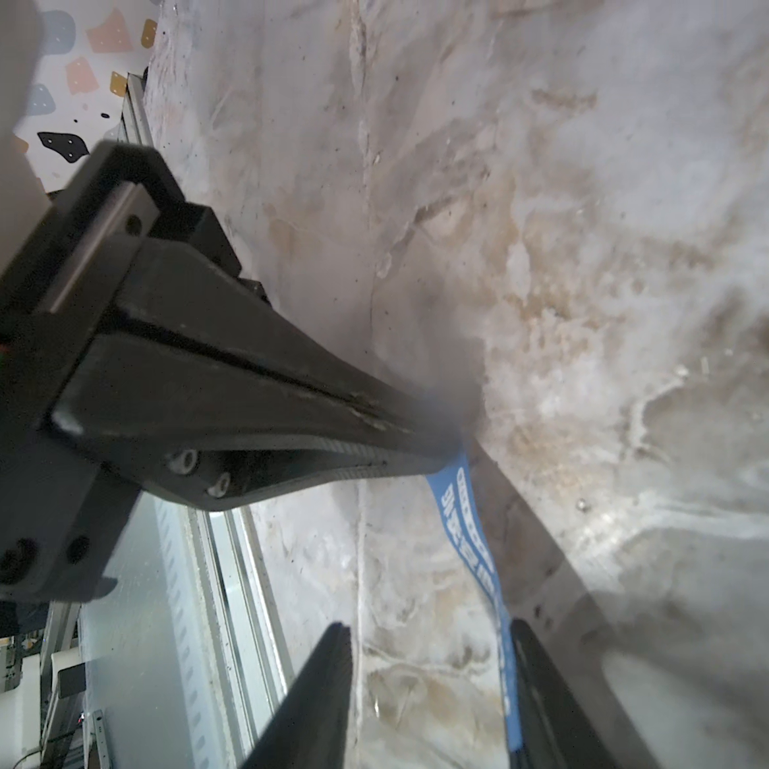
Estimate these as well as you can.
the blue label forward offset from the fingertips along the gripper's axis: 3 cm
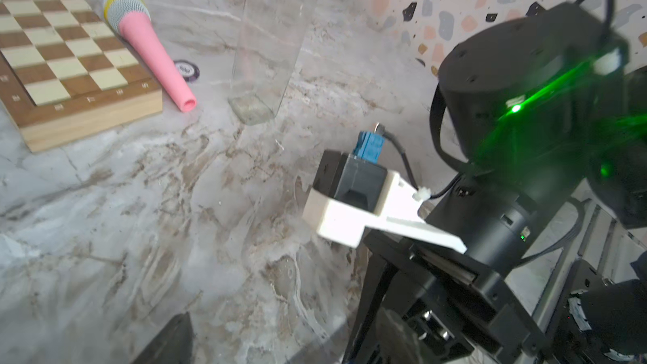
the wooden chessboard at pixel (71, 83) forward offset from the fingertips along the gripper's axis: 20 cm
